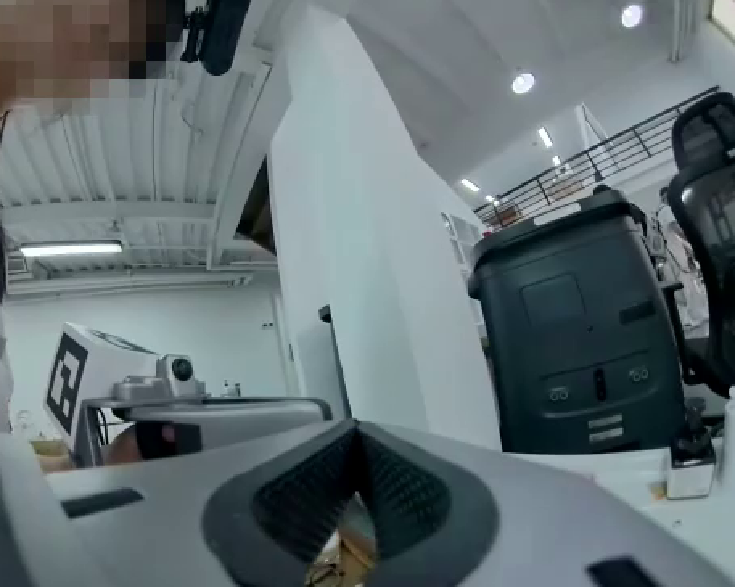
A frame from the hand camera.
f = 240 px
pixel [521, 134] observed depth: 444 cm
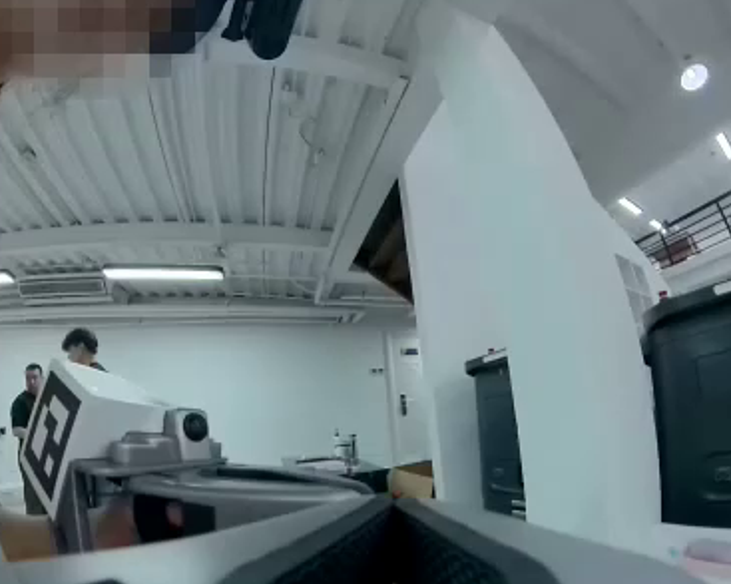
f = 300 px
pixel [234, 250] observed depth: 316 cm
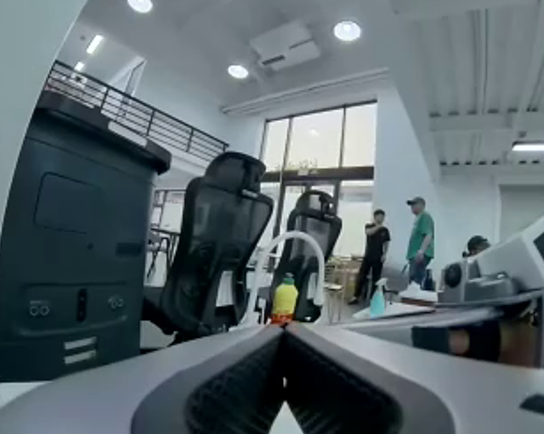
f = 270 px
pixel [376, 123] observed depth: 533 cm
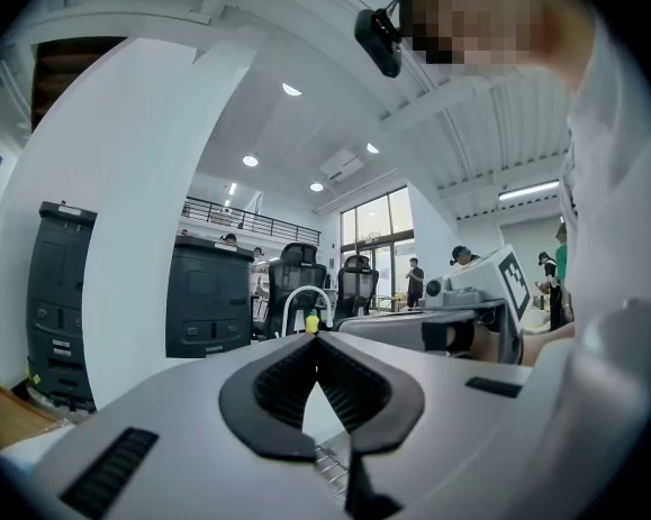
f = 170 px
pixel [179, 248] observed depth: 67 cm
